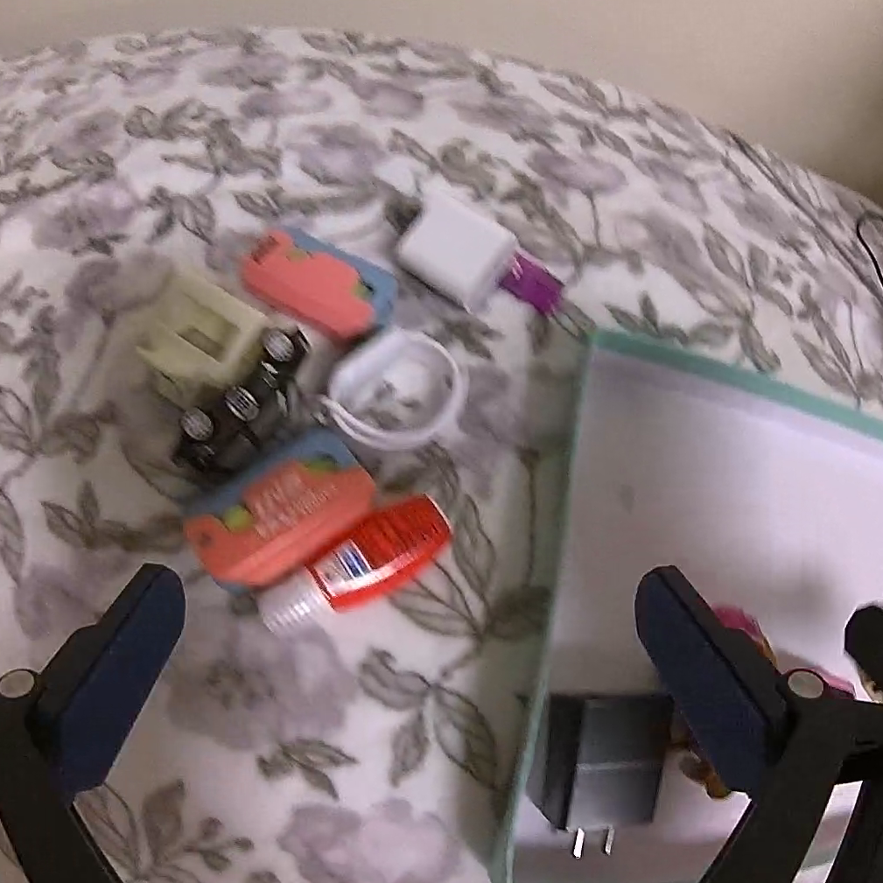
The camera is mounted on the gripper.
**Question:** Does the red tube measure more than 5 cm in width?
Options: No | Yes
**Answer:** No

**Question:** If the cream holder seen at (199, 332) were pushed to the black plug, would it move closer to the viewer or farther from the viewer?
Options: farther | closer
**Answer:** closer

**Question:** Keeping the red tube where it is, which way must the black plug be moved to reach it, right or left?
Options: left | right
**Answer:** left

